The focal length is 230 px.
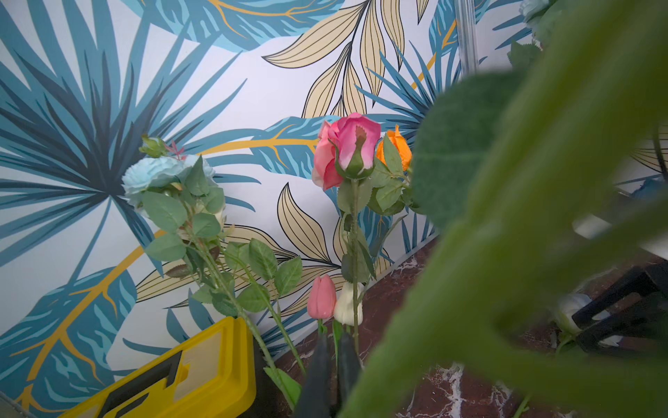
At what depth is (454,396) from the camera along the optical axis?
1.266ft

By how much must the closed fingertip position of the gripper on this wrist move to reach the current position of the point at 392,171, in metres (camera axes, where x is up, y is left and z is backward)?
(0.093, -0.073, -0.196)

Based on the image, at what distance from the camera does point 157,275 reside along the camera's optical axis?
1.483 ft

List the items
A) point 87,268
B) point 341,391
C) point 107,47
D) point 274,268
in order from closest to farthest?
point 341,391
point 274,268
point 107,47
point 87,268

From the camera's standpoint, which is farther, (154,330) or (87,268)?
(154,330)

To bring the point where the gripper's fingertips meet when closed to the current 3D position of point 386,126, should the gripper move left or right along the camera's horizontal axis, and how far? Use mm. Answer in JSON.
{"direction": "right", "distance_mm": 142}

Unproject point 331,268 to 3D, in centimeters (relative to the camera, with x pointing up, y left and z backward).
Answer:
(-15.3, 0.7, -63.2)

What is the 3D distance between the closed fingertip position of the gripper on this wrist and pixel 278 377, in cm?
21.6

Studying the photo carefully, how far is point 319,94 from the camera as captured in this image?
533 millimetres

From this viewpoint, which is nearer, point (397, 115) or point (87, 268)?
point (87, 268)

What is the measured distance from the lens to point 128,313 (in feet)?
1.45

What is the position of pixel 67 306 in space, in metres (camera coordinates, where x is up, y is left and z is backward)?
(-0.157, 0.455, -0.399)

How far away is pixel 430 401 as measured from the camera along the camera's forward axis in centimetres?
39.0

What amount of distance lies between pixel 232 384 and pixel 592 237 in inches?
17.02

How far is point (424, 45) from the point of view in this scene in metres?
0.63

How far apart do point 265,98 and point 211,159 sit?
161 millimetres

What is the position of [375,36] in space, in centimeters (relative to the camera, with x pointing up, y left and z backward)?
(38.9, -10.1, -56.6)

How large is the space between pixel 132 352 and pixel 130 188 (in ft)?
1.27

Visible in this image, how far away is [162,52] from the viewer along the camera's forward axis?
1.301 feet

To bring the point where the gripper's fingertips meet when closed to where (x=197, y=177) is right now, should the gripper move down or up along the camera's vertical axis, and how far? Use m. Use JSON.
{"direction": "up", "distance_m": 0.086}

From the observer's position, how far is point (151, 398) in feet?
1.21

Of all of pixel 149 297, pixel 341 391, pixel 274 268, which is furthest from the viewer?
pixel 149 297

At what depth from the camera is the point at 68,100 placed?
0.36m

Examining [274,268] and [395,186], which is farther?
[274,268]

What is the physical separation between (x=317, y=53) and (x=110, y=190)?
1.520 feet

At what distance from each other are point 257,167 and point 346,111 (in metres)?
0.25

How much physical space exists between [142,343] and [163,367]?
0.09 m
